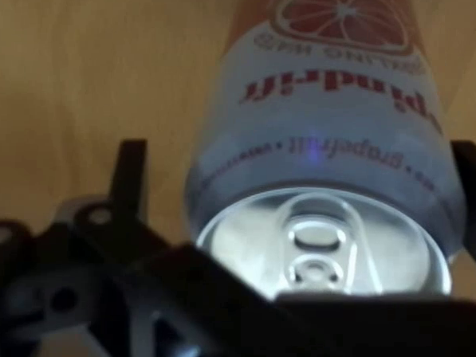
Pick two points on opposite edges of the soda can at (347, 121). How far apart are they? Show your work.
Actual size ≈ 5.6 cm
Endpoints: (205, 123), (439, 121)
Size in pixels = √((439 − 205)² + (123 − 121)²) = 234 px
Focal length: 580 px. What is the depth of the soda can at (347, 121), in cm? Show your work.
Distance = focal length × actual size / size in pixels = 580 × 5.6 / 234 = 13.9 cm
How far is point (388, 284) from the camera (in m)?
0.135
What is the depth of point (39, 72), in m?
0.263
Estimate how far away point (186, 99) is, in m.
0.264
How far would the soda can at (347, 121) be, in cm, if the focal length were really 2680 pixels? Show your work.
Distance = focal length × actual size / size in pixels = 2680 × 5.6 / 234 = 64.1 cm
